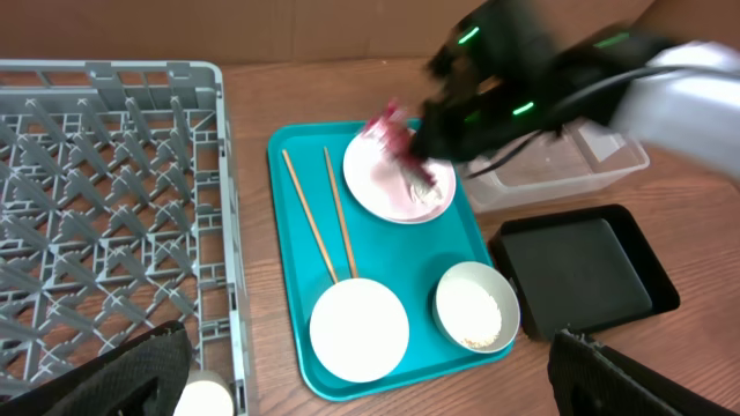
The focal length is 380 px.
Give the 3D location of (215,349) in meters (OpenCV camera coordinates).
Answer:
(-0.184, 0.167, 0.443)

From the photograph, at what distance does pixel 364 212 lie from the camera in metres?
0.57

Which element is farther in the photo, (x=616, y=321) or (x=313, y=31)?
(x=313, y=31)

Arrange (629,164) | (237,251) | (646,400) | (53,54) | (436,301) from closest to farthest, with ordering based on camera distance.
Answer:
(646,400) → (237,251) → (436,301) → (53,54) → (629,164)

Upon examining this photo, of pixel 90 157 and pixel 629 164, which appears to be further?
pixel 629 164

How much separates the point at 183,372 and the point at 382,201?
0.50 meters

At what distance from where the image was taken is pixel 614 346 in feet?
1.85

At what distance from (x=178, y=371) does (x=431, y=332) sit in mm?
459

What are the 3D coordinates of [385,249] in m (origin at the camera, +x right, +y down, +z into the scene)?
(0.021, 0.059, 0.552)

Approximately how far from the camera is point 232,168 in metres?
0.50

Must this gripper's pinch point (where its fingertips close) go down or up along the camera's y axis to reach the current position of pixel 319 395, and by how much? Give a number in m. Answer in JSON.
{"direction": "down", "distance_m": 0.184}

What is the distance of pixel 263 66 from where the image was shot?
0.66 m

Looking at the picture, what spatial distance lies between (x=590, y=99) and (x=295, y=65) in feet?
1.75

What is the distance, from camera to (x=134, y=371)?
0.241 ft

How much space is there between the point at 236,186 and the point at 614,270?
24.55 inches

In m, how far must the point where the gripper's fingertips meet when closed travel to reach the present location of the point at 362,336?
0.39

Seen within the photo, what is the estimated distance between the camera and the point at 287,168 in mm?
575

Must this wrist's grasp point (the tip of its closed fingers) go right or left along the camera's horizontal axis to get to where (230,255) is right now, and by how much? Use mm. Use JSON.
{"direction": "left", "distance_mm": 148}

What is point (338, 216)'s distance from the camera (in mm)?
559

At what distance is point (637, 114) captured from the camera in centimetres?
27.2

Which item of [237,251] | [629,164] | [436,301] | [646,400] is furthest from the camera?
[629,164]

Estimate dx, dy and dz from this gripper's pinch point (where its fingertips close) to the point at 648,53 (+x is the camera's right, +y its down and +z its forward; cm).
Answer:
(20.0, -14.6, 17.2)

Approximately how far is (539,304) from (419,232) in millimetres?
212

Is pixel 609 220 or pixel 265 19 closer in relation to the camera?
pixel 265 19

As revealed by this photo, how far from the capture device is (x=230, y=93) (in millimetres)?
621

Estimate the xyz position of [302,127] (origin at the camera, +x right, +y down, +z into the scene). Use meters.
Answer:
(-0.110, -0.130, 0.601)

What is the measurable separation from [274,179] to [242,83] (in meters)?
0.20
